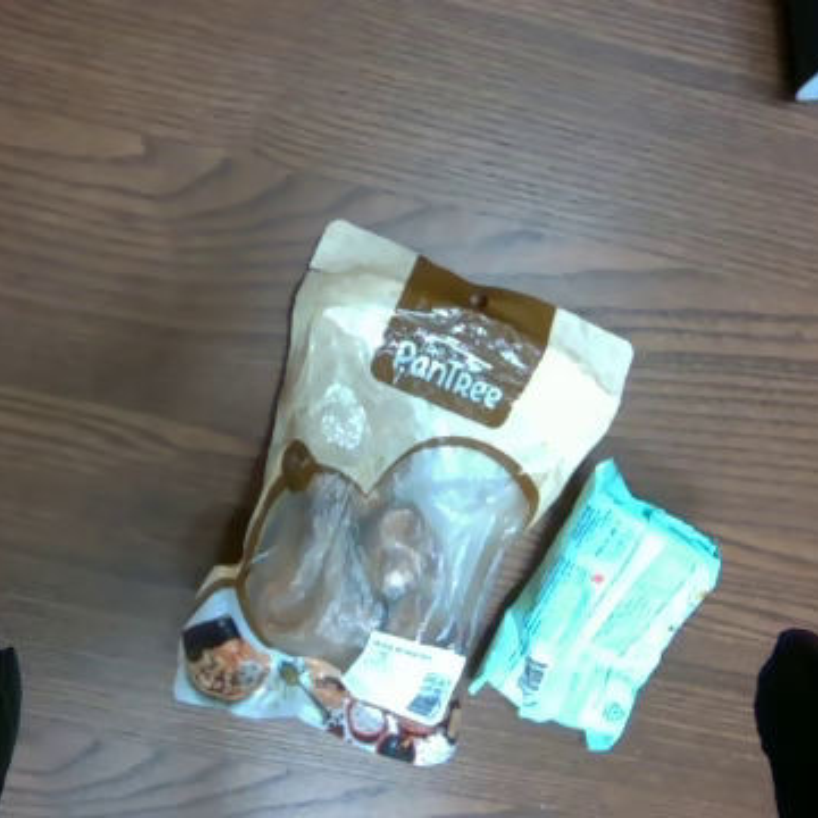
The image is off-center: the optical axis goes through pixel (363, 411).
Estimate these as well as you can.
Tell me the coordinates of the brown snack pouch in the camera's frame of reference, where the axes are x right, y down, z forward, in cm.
(4.1, -1.3, 33.5)

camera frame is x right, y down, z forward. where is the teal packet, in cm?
(12.0, 7.6, 33.7)

